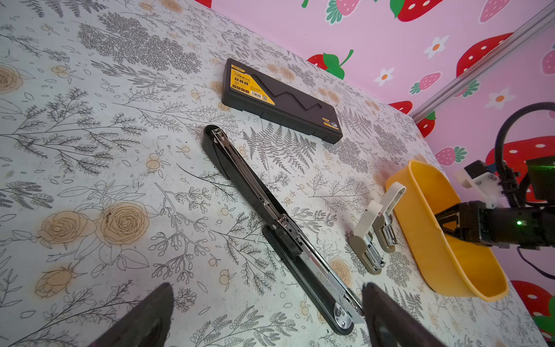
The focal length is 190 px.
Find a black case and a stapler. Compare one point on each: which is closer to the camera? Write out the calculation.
Black case: pixel (299, 112), depth ≈ 36.3 cm
Stapler: pixel (368, 222), depth ≈ 27.2 cm
Depths: 27.2 < 36.3
Closer: stapler
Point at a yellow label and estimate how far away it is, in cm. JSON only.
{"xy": [243, 84], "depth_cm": 32.2}
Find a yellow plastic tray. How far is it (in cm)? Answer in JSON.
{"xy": [478, 273], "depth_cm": 39.1}
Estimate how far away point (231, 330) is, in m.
0.183
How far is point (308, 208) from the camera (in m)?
0.300
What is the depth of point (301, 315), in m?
0.221
